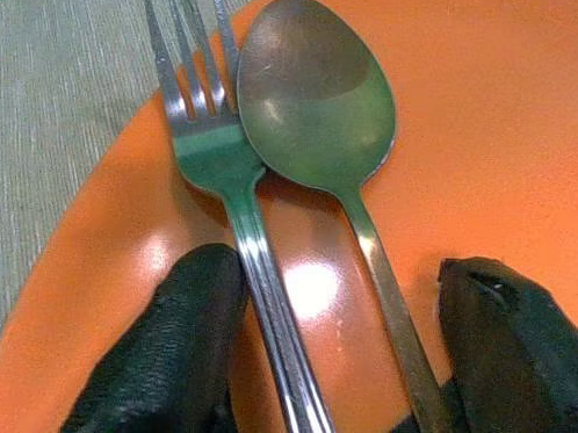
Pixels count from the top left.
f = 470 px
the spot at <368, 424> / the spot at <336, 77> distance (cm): 8.2
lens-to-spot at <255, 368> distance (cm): 9.6
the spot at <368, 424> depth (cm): 8.9
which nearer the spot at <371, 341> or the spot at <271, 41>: spot at <371, 341>
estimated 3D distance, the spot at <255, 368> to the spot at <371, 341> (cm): 2.4
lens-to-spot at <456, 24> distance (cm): 13.6
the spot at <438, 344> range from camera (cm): 9.7
